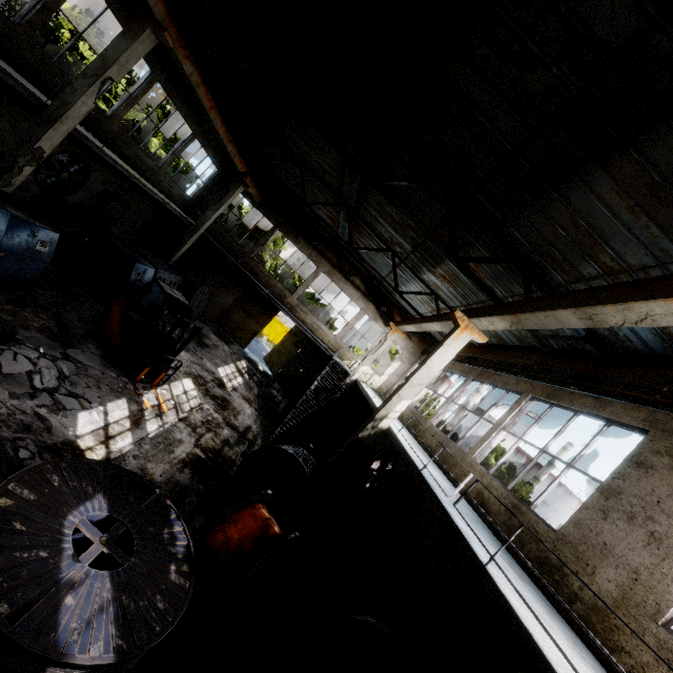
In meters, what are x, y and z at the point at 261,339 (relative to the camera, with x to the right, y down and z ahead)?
(-7.83, 0.27, 35.06)

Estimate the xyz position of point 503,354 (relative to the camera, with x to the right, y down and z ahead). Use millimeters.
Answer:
(6644, 734, 13414)

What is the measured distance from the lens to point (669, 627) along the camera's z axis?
14.1ft

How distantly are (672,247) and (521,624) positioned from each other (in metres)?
5.95

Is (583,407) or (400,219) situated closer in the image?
(583,407)

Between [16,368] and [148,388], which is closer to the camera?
[16,368]

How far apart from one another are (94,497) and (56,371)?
509 centimetres

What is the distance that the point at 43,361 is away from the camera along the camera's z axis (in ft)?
23.1

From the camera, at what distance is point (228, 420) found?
12.3 metres

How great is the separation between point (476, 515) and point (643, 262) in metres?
6.29

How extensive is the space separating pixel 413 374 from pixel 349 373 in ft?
29.9

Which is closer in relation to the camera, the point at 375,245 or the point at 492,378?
the point at 492,378

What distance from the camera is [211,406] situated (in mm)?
12102

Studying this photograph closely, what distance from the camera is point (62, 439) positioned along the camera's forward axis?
620 centimetres

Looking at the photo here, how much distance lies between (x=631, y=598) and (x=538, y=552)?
1.62m

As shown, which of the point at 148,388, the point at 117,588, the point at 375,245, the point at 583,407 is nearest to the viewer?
the point at 117,588

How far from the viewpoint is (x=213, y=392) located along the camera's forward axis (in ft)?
43.4

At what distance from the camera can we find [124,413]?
26.6 feet

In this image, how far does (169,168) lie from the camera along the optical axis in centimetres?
2920

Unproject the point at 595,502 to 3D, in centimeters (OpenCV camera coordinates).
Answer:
(474, 303, 615)

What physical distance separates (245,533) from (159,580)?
1.84 m

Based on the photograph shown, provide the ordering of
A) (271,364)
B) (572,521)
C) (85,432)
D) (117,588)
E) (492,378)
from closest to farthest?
1. (117,588)
2. (572,521)
3. (85,432)
4. (492,378)
5. (271,364)

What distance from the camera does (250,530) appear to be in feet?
17.0
